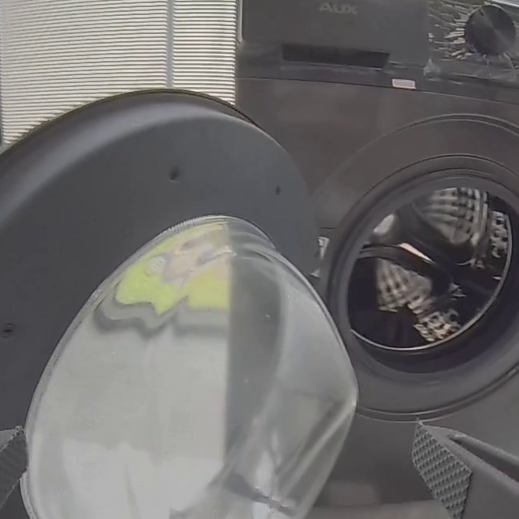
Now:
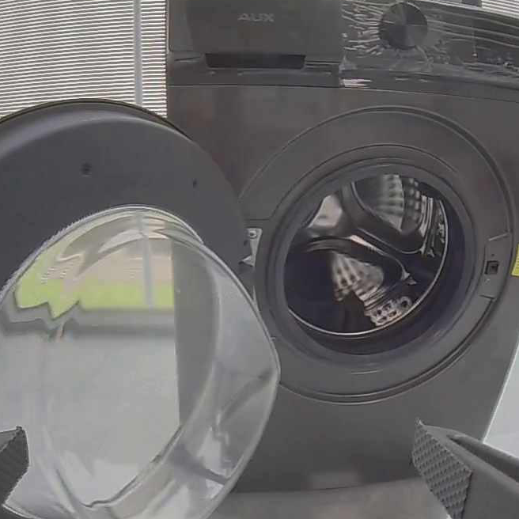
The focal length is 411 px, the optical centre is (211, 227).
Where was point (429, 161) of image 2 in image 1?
[505, 174]
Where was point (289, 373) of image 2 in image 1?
hidden
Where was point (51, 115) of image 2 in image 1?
[134, 106]
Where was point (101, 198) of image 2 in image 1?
[187, 206]
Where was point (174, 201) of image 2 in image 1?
[257, 211]
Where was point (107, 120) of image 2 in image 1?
[197, 116]
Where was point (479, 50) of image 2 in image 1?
out of view
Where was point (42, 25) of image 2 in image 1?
[81, 9]
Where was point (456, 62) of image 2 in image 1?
out of view
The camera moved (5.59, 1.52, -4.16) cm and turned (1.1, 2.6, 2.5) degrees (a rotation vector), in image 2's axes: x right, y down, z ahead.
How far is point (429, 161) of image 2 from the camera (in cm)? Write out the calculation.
In image 1: (505, 174)
Lens distortion: too large to triangulate
Depth ≈ 51.8 cm
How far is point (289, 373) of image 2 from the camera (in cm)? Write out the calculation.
In image 1: hidden, so can't triangulate
Depth ≈ 61.5 cm
